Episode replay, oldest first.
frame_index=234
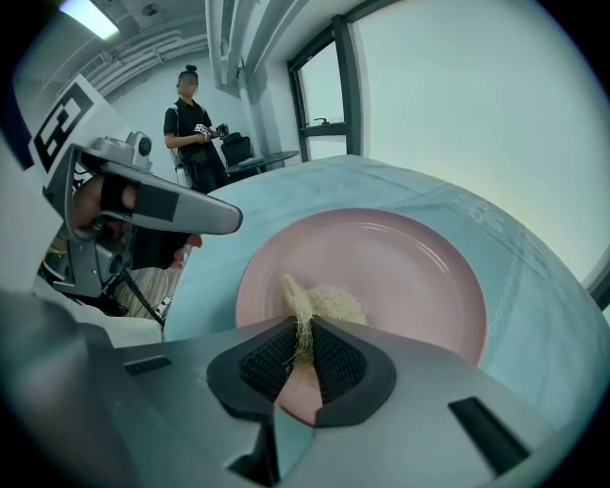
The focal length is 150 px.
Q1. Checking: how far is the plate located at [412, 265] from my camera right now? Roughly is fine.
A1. The camera is separated from the plate located at [412, 265] by 17 centimetres.

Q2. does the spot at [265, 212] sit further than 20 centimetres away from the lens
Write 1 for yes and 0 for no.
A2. 1

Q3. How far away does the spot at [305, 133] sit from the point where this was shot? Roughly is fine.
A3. The camera is separated from the spot at [305, 133] by 157 centimetres.

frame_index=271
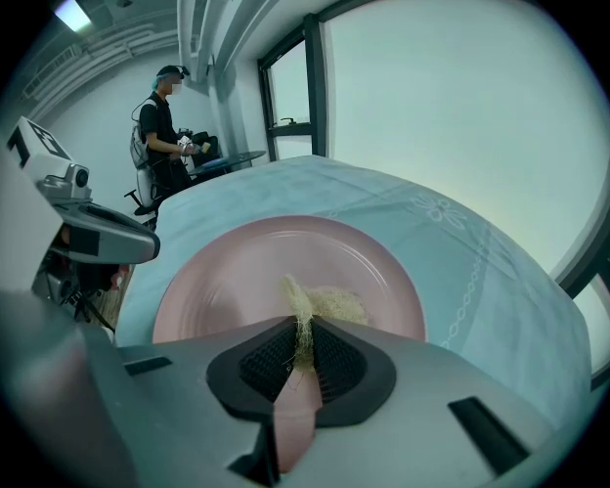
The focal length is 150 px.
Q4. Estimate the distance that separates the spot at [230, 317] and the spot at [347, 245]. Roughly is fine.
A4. From the spot at [230, 317] to the spot at [347, 245] it is 17 centimetres.

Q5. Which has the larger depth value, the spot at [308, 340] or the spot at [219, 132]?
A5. Between the spot at [308, 340] and the spot at [219, 132], the one lying at greater depth is the spot at [219, 132].

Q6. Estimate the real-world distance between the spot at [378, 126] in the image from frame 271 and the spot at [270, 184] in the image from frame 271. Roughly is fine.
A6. Measured in 3D, the distance from the spot at [378, 126] in the image from frame 271 to the spot at [270, 184] in the image from frame 271 is 76 centimetres.

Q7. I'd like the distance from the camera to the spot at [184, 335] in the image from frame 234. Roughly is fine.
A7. In camera coordinates, the spot at [184, 335] in the image from frame 234 has a depth of 14 centimetres.

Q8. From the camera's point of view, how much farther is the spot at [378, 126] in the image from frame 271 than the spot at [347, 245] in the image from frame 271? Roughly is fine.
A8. The spot at [378, 126] in the image from frame 271 is farther from the camera than the spot at [347, 245] in the image from frame 271 by 47 centimetres.

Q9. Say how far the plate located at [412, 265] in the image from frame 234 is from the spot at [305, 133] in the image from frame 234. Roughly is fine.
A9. The plate located at [412, 265] in the image from frame 234 and the spot at [305, 133] in the image from frame 234 sit about 198 centimetres from each other.

